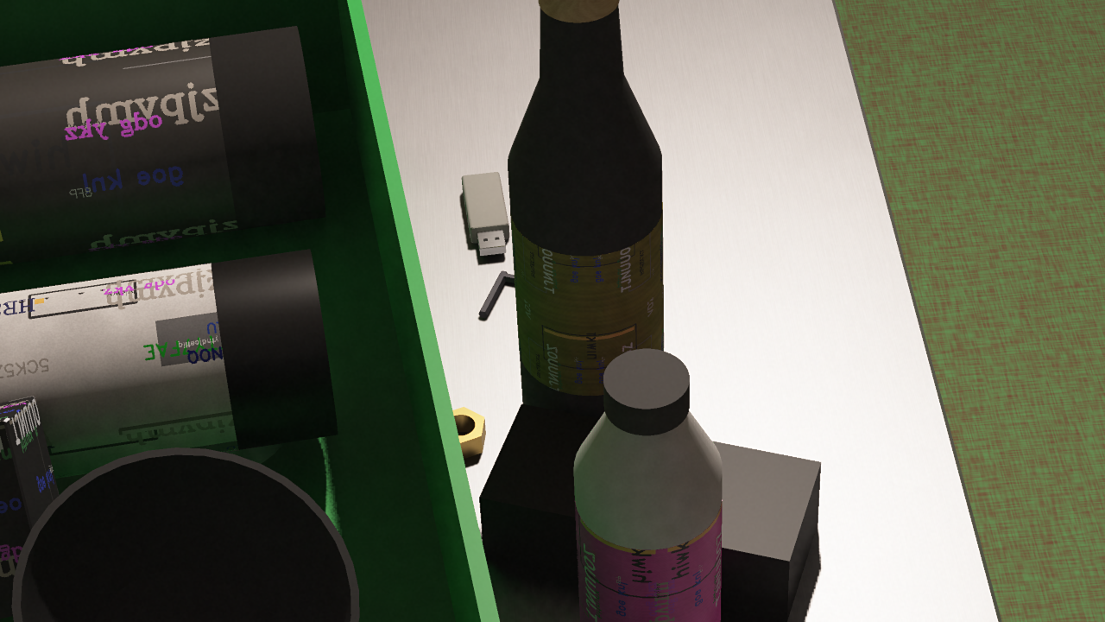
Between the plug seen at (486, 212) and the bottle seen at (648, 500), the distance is 30.0cm.
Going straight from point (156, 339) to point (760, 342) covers 27.2cm.
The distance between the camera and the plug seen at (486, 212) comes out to 113.6cm.
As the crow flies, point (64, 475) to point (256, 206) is 17.5cm.
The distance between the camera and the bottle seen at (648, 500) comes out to 86.4cm.
